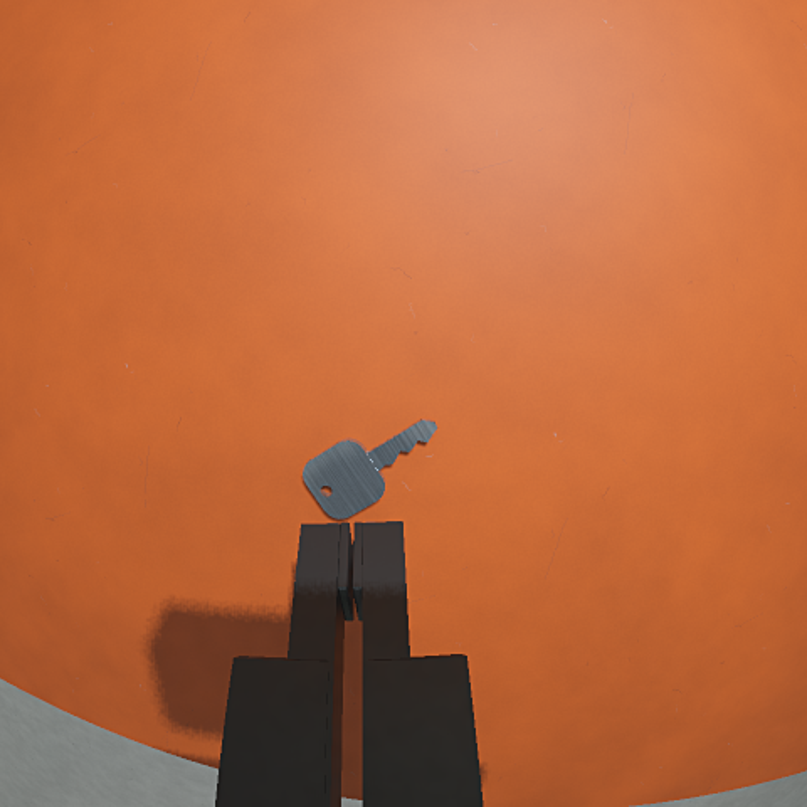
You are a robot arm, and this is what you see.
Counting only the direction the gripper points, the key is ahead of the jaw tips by 4.1 centimetres.
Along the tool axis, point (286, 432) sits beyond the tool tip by 5.1 centimetres.
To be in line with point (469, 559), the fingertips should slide 3.8 centimetres to the right.
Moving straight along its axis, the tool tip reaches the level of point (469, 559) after 2.5 centimetres.
